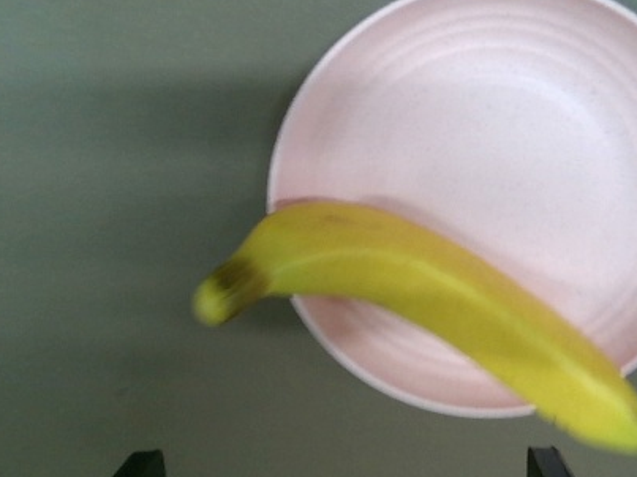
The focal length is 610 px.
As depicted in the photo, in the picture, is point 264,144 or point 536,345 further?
point 264,144

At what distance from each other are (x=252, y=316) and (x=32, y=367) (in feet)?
0.422

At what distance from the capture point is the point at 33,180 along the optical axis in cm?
31.7

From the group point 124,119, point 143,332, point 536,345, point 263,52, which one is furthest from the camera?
point 143,332

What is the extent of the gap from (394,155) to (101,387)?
205 millimetres

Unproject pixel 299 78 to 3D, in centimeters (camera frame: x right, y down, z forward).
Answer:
(-0.8, -7.3, 27.9)

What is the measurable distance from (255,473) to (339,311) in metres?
0.118

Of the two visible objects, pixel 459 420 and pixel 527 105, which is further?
pixel 459 420

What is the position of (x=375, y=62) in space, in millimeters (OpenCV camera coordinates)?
(25, -75, 260)

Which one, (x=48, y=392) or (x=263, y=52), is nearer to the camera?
(x=263, y=52)

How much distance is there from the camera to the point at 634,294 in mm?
263

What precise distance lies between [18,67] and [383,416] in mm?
247

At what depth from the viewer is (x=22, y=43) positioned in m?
0.298

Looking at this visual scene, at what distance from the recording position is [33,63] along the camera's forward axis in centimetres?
30.0

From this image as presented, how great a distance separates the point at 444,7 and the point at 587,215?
110mm

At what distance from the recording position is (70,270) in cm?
32.9

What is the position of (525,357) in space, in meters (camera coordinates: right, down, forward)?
(0.083, 0.048, 0.237)

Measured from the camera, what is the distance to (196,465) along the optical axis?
350mm

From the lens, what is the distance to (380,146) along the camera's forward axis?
0.890 feet

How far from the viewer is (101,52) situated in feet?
0.960

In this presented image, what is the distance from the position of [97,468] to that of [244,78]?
0.237 meters

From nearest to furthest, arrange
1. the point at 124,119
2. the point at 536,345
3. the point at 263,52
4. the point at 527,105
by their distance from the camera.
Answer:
the point at 536,345 → the point at 527,105 → the point at 263,52 → the point at 124,119

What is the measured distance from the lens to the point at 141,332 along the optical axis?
33.2 cm
